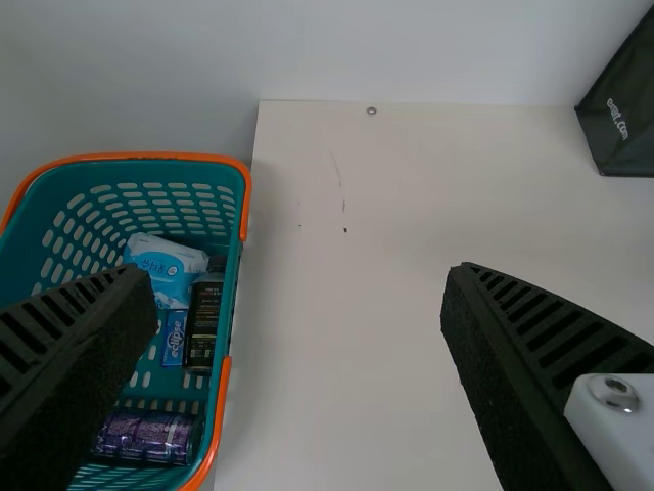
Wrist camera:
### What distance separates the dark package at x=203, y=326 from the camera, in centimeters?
About 51.8 cm

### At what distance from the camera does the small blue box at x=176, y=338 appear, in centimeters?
About 54.9 cm

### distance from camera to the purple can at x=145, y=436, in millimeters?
About 464 mm

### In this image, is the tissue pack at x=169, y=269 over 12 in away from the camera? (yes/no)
Yes

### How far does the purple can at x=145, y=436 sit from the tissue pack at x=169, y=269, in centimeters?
About 22.0 cm

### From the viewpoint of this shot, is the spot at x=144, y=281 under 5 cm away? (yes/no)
No

